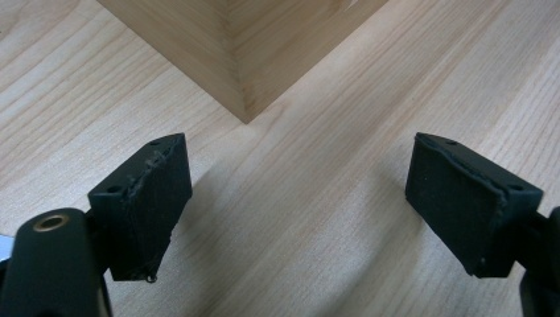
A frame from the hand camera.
In camera coordinates, the spot at x=357, y=300 has a depth of 9 centimetres.
In camera coordinates, the spot at x=337, y=279 has a depth of 9 centimetres.
In camera coordinates, the spot at x=69, y=156 has a depth of 11 centimetres.
In camera coordinates, the spot at x=103, y=152 has a depth of 11 centimetres.
In camera coordinates, the spot at x=301, y=50 has a depth of 11 centimetres.
In camera coordinates, the spot at x=24, y=215 has a depth of 10 centimetres.
The camera is separated from the spot at x=370, y=250 by 9 centimetres.
